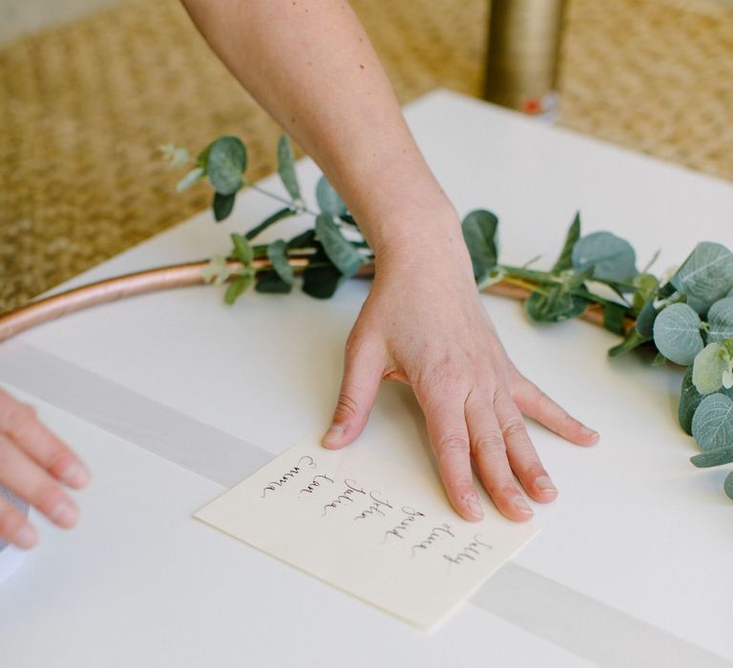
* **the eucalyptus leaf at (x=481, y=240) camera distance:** 0.997 meters
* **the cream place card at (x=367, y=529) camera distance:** 0.809 meters
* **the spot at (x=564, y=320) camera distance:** 0.974 meters
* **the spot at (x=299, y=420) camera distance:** 0.898 meters
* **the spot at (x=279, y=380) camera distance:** 0.935 meters
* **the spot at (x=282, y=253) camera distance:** 1.006 meters
